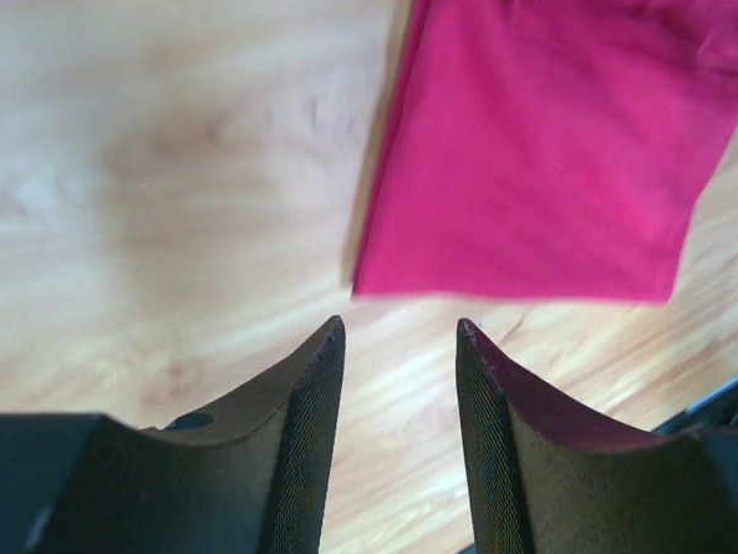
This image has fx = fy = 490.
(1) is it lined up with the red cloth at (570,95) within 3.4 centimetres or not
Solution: No.
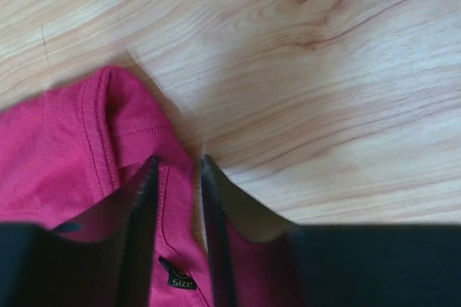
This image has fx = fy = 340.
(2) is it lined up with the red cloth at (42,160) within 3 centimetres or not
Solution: No.
